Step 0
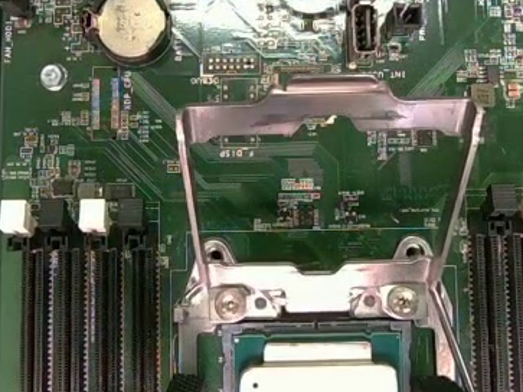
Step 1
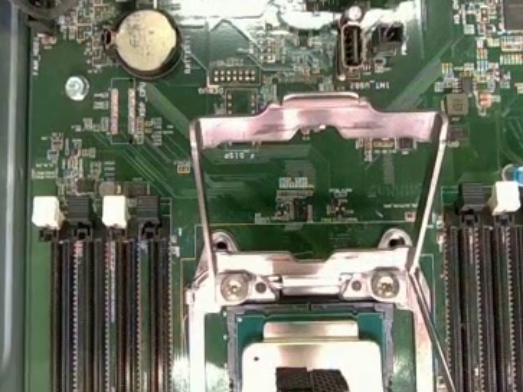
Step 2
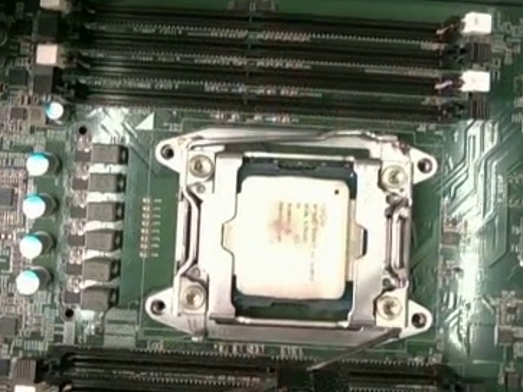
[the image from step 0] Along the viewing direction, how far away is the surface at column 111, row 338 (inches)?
6.3 inches
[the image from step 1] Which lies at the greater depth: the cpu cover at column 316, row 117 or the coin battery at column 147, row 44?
The coin battery
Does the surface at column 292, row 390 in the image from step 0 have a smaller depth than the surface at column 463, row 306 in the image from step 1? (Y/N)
Y
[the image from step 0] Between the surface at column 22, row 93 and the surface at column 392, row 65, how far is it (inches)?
4.3 inches
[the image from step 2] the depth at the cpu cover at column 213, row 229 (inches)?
8.0 inches
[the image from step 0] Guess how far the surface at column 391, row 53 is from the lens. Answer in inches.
6.4 inches
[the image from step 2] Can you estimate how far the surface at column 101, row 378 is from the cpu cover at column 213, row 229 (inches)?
2.6 inches
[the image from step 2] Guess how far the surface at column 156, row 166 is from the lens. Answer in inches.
8.2 inches
